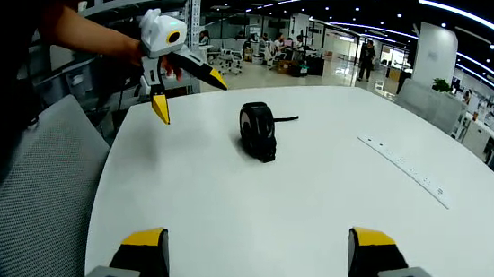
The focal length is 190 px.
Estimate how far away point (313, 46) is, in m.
5.14
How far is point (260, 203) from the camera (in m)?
0.26
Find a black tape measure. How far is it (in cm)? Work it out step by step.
Location: (258, 121)
Endpoints: (248, 153), (271, 110)
Span in the image = sqrt((271 - 248)^2 + (153 - 110)^2) = 49 px
Real span: about 8.9 cm
Distance from the camera = focal length * real span / span in the image = 190 * 8.9 / 49 = 34.5 cm
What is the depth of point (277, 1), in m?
4.76
